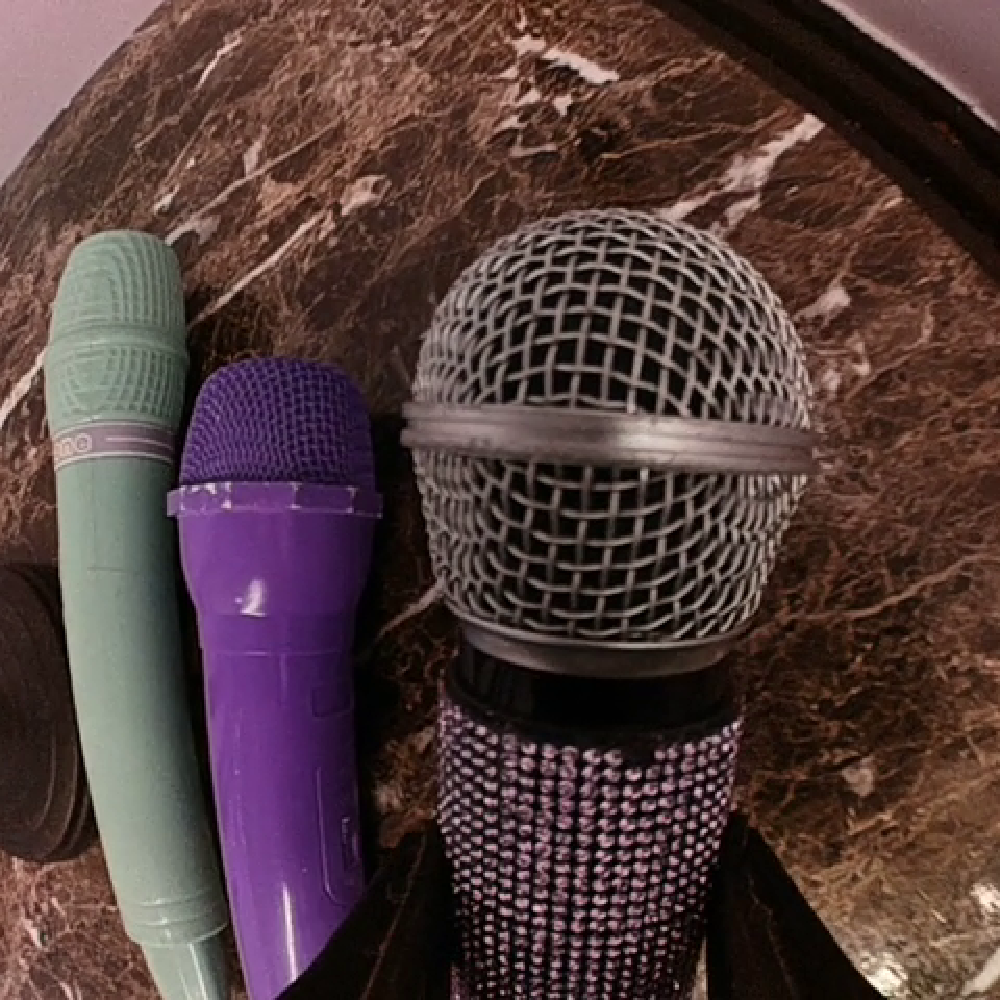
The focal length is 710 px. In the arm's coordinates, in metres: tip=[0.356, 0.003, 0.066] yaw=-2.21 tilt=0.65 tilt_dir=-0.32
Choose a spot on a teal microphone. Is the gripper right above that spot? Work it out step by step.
Teal microphone: at (117, 355)
Spot straight below the gripper: (641, 781)
Offset right in the image ≈ -0.132 m
Offset up in the image ≈ 0.102 m
Image right, in the arm's axes = (cos(yaw), sin(yaw)) = (cos(-2.21), sin(-2.21)) = (-0.597, -0.803)
Image up, in the arm's axes = (-sin(yaw), cos(yaw)) = (0.803, -0.597)
Move = offset right × image right + offset up × image up = -0.132 × (-0.597, -0.803) + 0.102 × (0.803, -0.597) = (0.161, 0.045) m
Target = tip + move = (0.356, 0.003) + (0.161, 0.045) = (0.517, 0.048) m
Distance to move = √(0.161² + 0.045²) = 0.167 m
Lined up (within 0.02 m)? 0.167 ≥ 0.02, so no
